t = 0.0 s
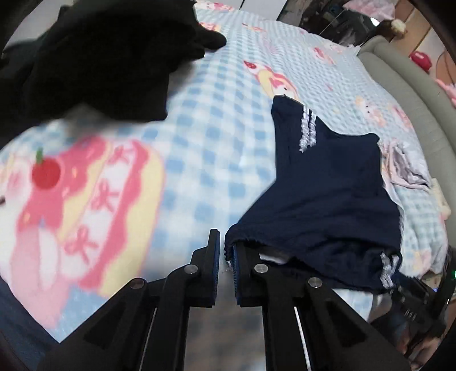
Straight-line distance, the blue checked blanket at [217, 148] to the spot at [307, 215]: 11 cm.
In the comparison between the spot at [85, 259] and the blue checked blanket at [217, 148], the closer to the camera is the spot at [85, 259].
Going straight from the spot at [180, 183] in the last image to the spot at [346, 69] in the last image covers 117 cm.
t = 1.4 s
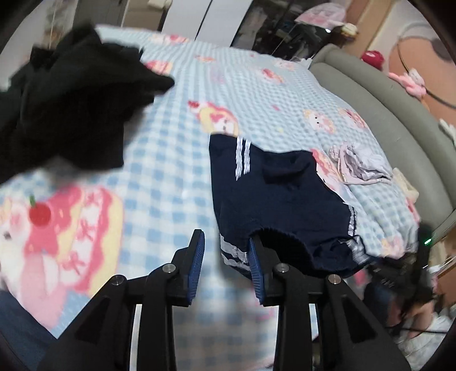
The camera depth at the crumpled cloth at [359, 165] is 43 cm.
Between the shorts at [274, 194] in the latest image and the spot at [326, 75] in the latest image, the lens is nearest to the shorts at [274, 194] in the latest image.
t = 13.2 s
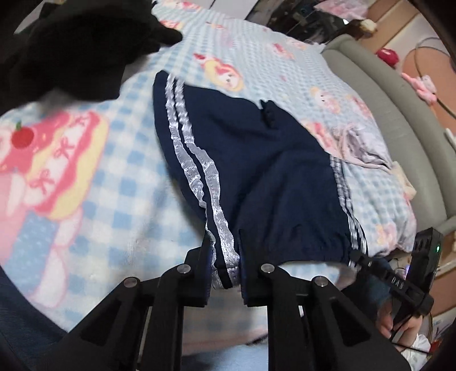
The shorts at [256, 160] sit 23 cm from the camera.
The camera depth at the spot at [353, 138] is 44 cm.
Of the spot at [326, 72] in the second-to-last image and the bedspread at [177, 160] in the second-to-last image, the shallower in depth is the bedspread at [177, 160] in the second-to-last image.
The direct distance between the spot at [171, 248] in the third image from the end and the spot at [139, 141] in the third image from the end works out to 10 cm.
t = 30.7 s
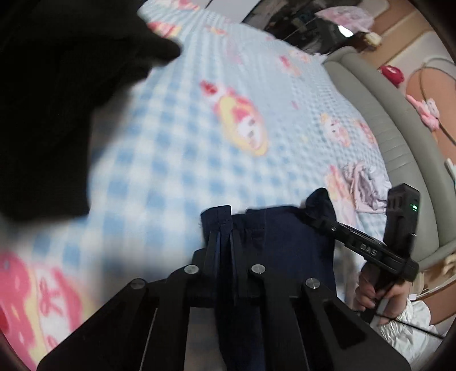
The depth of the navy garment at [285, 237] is 18 cm.
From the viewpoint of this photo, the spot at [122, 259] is 9 cm away.
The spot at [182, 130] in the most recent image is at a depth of 17 cm.
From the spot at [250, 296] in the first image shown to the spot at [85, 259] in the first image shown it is 11 cm.
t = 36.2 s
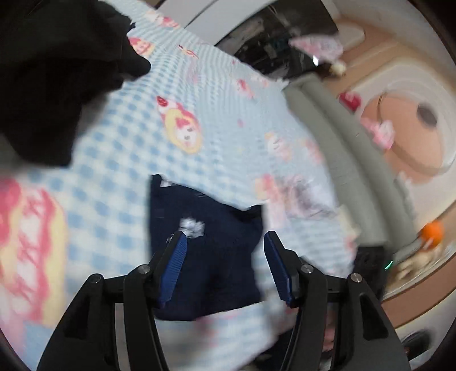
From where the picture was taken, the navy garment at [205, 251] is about 23 cm away.
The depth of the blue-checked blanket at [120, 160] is 19 cm.
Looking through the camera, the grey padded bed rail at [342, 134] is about 99 cm away.
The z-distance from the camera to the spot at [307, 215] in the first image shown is 14 cm.
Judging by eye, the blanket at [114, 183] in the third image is 13 cm from the camera.
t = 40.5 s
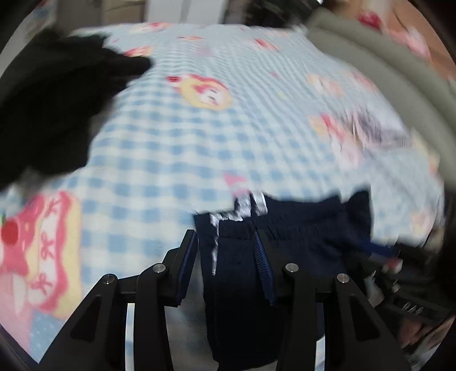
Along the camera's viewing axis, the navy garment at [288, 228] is 14 cm out.
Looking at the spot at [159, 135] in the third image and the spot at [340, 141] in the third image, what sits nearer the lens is the spot at [159, 135] in the third image.
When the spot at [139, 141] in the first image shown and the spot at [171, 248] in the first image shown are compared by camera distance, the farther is the spot at [139, 141] in the first image shown.
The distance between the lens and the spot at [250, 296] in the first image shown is 7 cm.
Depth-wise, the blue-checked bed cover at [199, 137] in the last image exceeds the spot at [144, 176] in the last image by 5 cm.
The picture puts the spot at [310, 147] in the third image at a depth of 31 cm.
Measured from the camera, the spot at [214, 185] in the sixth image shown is 15 cm away.
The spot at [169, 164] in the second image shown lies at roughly 24 cm from the camera.
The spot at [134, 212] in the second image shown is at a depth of 18 cm.
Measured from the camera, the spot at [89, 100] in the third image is 15 cm away.
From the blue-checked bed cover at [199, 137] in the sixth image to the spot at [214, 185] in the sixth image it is 6 cm.
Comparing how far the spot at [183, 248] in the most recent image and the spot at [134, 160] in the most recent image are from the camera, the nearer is the spot at [183, 248] in the most recent image.
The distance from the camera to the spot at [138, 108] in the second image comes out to 29 cm.
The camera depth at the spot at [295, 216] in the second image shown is 26 cm.
